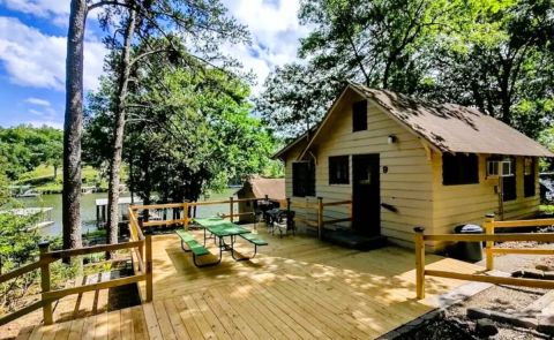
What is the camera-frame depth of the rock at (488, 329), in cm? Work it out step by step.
Opposite edges: (474, 329), (498, 330)
Real size across the view: about 25.9 cm
Size in pixels = sqrt((498 - 474)^2 + (330 - 329)^2) = 24 px
Focal length: about 300 px
Distance from the camera = focal length * real size / size in pixels = 300 * 25.9 / 24 = 323.8 cm
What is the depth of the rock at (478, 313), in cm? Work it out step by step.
Opposite edges: (466, 315), (489, 315)
Real size across the view: about 29.2 cm
Size in pixels = 489 - 466 = 23 px
Distance from the camera = focal length * real size / size in pixels = 300 * 29.2 / 23 = 380.9 cm
